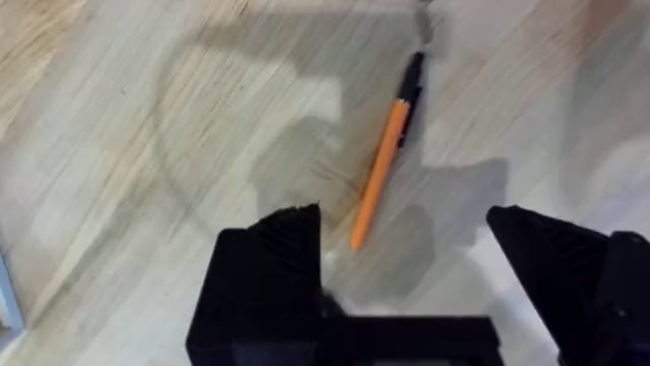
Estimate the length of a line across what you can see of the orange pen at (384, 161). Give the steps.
Real size ≈ 14.5 cm
Opposite edges: (354, 248), (423, 53)
Size in pixels = √((423 - 354)² + (248 - 53)²) = 207 px
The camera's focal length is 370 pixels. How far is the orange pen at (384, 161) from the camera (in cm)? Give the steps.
Distance = focal length × real size / size in pixels = 370 × 14.5 / 207 = 25.9 cm
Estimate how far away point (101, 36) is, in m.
0.251
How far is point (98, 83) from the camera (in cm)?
25.8
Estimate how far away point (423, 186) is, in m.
0.274
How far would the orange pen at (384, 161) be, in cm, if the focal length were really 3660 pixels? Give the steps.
Distance = focal length × real size / size in pixels = 3660 × 14.5 / 207 = 256.4 cm
